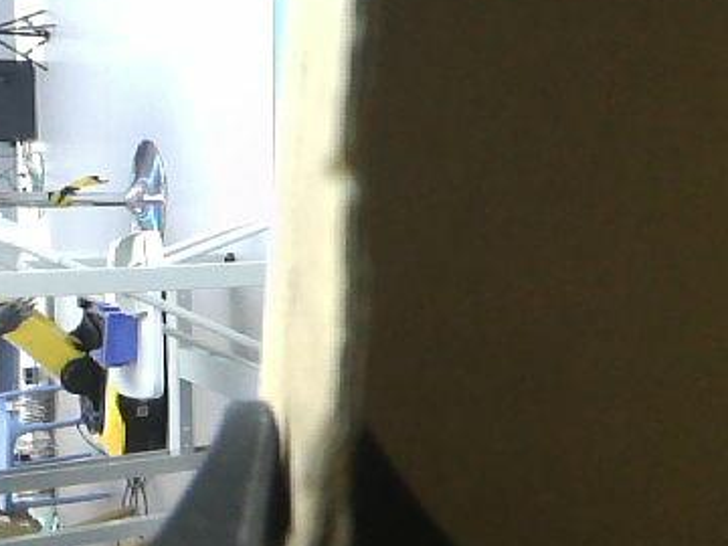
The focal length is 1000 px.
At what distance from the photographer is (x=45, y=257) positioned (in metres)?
2.322

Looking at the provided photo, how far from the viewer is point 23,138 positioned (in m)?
4.996

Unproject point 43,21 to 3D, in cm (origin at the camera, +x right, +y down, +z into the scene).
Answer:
(-163.9, -129.1, 495.7)

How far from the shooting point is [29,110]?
16.450ft

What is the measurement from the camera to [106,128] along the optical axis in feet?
13.667

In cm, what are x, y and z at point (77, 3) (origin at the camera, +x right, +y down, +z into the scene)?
(-132.2, -125.1, 448.6)

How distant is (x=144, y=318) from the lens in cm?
294.7

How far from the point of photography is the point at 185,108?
343.2 centimetres

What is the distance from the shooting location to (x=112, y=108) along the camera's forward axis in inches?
160.89

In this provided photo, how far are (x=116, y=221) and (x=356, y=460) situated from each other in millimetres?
4068

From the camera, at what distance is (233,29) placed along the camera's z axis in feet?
10.077

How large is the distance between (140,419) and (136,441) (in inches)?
3.19

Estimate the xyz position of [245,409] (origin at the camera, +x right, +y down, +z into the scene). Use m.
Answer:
(-0.013, 0.015, 0.113)

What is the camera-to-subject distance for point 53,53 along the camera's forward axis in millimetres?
4828
